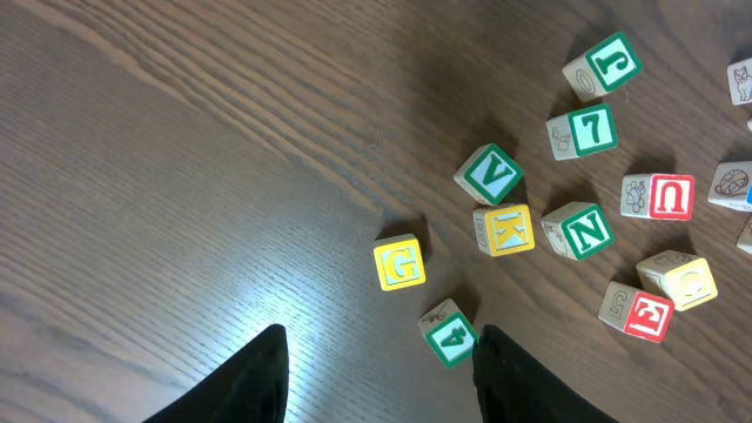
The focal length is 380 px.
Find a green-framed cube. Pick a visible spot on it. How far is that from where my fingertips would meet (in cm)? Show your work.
Where the fingertips would meet: pixel (374, 347), depth ≈ 9.5 cm
Green-framed cube: pixel (489, 174), depth ≈ 24.9 cm
Forward = object depth − fingertip depth = 24.9 − 9.5 = 15.4 cm
Right of the fingertips ≈ 7.3 cm
Down from the fingertips ≈ -5.8 cm
Total distance = √(forward² + right² + down²) = √(15.4² + 7.3² + (-5.8)²) = 18.0 cm
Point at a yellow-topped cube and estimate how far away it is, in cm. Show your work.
Pixel: (397, 256)
Opposite edges: (394, 238), (404, 287)
Apparent size = √((404 − 394)² + (287 − 238)²) = 50 px
Real size ≈ 3.3 cm
Distance = focal length × real size / apparent size = 380 × 3.3 / 50 = 25.1 cm
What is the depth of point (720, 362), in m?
0.293
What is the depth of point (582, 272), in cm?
28.6
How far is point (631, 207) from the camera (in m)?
0.271
